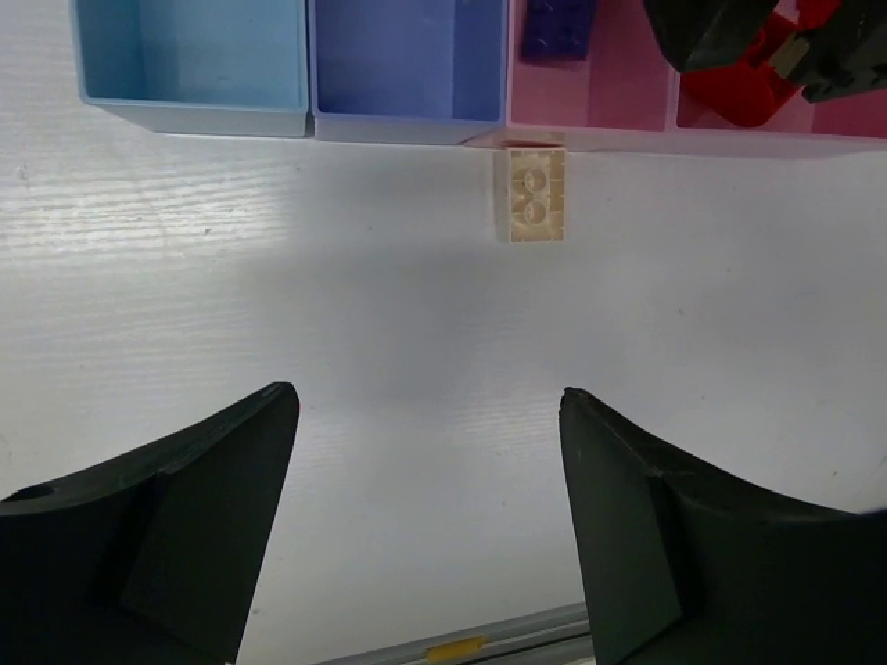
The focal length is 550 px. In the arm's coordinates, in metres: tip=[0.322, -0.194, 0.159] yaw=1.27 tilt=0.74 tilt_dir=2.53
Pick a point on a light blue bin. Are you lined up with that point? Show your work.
Light blue bin: pixel (173, 65)
Going straight down, the gripper lands at: (360, 318)
Error right in the picture ~ -0.081 m
Error up in the picture ~ 0.118 m
Picture right, in the arm's axes = (cos(yaw), sin(yaw)) = (cos(1.27), sin(1.27)) = (0.296, 0.955)
Picture up, in the arm's axes = (-sin(yaw), cos(yaw)) = (-0.955, 0.296)
Move = error right * picture right + error up * picture up = -0.081 * (0.296, 0.955) + 0.118 * (-0.955, 0.296) = (-0.137, -0.042) m
Goal = tip + move = (0.322, -0.194) + (-0.137, -0.042) = (0.185, -0.236) m
Length of the move = sqrt((-0.137)**2 + (-0.042)**2) = 0.143 m
Lined up (within 0.02 m)? 0.143 >= 0.02, so no
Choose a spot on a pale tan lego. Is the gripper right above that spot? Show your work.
Pale tan lego: pixel (531, 173)
Going straight down, the gripper lands at: (360, 318)
Error right in the picture ~ 0.085 m
Error up in the picture ~ 0.074 m
Picture right, in the arm's axes = (cos(yaw), sin(yaw)) = (cos(1.27), sin(1.27)) = (0.296, 0.955)
Picture up, in the arm's axes = (-sin(yaw), cos(yaw)) = (-0.955, 0.296)
Move = error right * picture right + error up * picture up = 0.085 * (0.296, 0.955) + 0.074 * (-0.955, 0.296) = (-0.046, 0.103) m
Goal = tip + move = (0.322, -0.194) + (-0.046, 0.103) = (0.276, -0.091) m
Length of the move = sqrt((-0.046)**2 + 0.103**2) = 0.113 m
Lined up (within 0.02 m)? 0.113 >= 0.02, so no
